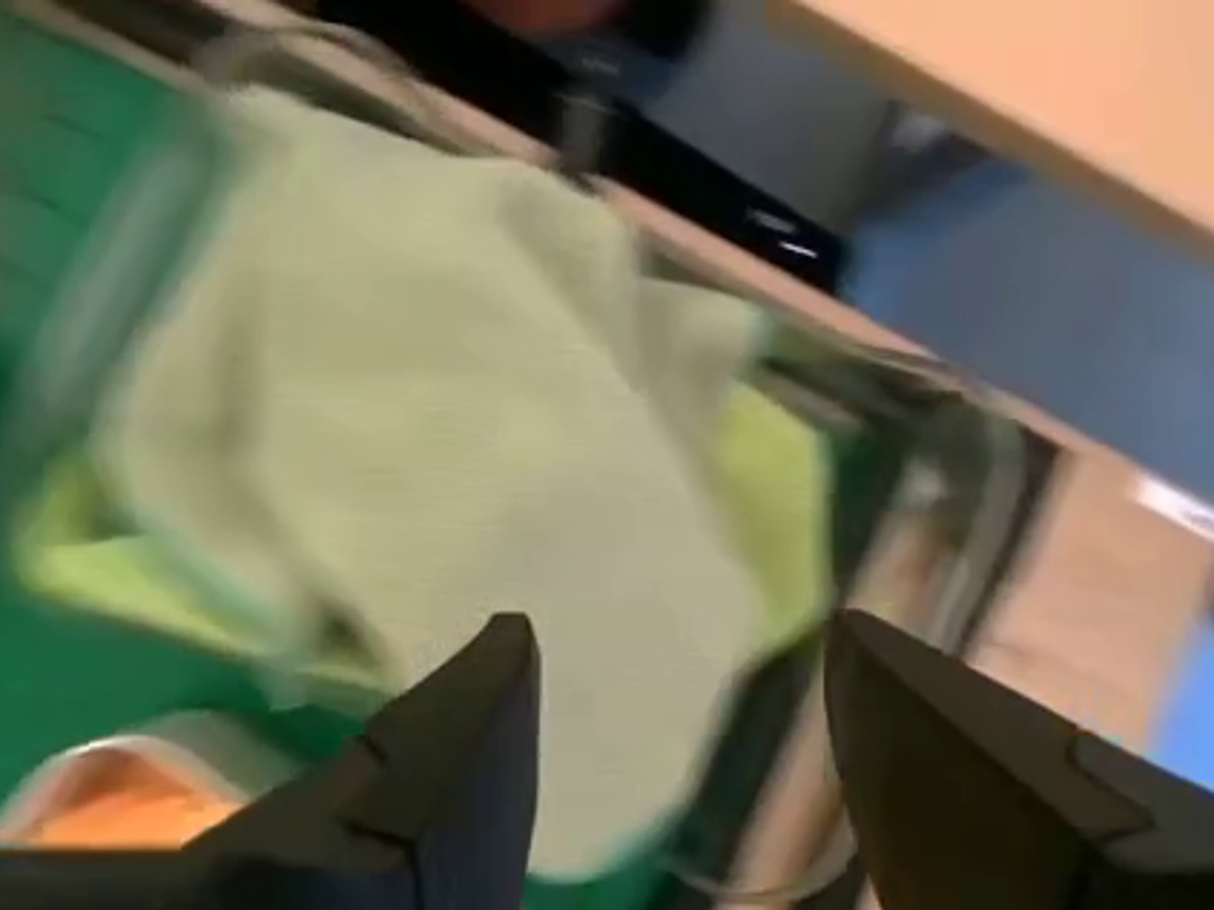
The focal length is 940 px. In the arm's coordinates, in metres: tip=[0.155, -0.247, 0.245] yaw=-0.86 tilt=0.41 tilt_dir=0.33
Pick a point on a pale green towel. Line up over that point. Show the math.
Pale green towel: pixel (420, 432)
Where the gripper would land: (512, 581)
Offset right in the picture ≈ -0.033 m
Offset up in the picture ≈ 0.044 m
Picture right, in the arm's axes = (cos(yaw), sin(yaw)) = (cos(-0.86), sin(-0.86)) = (0.652, -0.758)
Picture up, in the arm's axes = (-sin(yaw), cos(yaw)) = (0.758, 0.652)
Move = offset right * picture right + offset up * picture up = -0.033 * (0.652, -0.758) + 0.044 * (0.758, 0.652) = (0.012, 0.054) m
Target = tip + move = (0.155, -0.247) + (0.012, 0.054) = (0.167, -0.193) m
Distance to move = sqrt(0.012^2 + 0.054^2) = 0.055 m
Lined up before the move (within 0.02 m)? 0.055 >= 0.02, so no
